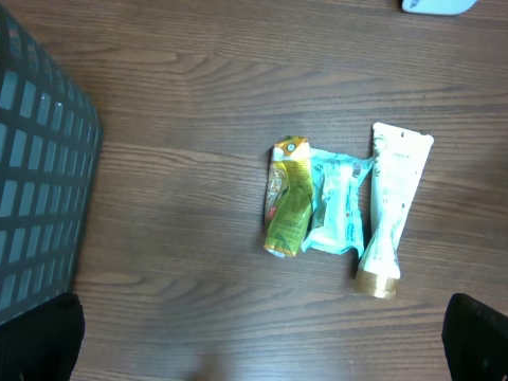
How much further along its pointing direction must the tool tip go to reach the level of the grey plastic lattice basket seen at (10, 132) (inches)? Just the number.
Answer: 6.0
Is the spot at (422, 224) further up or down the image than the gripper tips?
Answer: up
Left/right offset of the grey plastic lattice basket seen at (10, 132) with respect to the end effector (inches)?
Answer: 6.6 to the left
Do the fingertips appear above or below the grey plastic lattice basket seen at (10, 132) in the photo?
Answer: below
